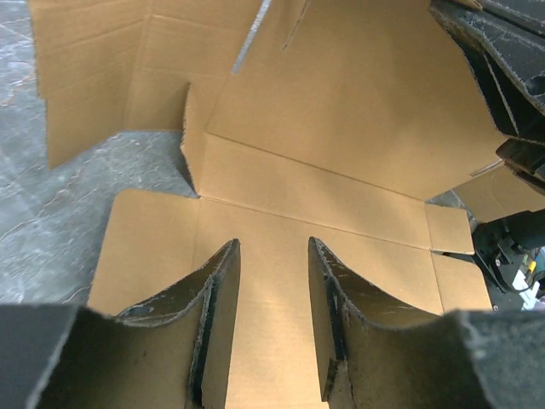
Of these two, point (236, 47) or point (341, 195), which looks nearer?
point (236, 47)

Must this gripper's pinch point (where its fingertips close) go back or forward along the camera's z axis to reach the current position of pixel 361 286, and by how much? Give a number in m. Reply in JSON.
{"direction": "back", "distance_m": 0.058}

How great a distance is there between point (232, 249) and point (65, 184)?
0.144 m

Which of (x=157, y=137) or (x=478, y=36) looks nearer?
(x=478, y=36)

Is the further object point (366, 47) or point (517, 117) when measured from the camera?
point (366, 47)

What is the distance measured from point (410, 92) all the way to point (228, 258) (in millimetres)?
203

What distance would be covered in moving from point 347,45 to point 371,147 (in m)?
0.109

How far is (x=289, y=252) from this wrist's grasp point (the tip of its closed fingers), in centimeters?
12.2

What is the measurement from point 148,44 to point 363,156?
0.659 ft

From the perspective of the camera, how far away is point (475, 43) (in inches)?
6.15

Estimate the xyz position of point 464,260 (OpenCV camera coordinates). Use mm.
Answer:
(215, 63, 382)

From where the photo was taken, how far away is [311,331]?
0.830 feet

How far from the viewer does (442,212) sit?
1.276 ft

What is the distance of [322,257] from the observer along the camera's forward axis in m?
0.116

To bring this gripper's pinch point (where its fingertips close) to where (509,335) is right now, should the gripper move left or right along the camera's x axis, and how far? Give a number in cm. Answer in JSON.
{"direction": "right", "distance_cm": 2.5}

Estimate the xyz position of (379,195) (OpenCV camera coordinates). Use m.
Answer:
(0.106, -0.010, 0.347)

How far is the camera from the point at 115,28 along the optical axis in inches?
6.39

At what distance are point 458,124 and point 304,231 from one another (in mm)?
160

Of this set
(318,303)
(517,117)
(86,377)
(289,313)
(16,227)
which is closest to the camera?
(86,377)

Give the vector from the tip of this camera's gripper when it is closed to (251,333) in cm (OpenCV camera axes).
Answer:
(-1.6, 7.0, 8.1)

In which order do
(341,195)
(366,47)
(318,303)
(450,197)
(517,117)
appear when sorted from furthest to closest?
(450,197), (341,195), (366,47), (517,117), (318,303)

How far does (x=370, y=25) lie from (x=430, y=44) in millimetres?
44

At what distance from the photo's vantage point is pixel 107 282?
199 mm

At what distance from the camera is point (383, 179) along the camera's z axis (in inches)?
13.51

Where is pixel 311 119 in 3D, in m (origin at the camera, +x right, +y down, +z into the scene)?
(0.027, -0.069, 0.268)

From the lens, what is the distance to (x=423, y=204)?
0.379 metres

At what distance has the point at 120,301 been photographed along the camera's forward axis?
0.199m
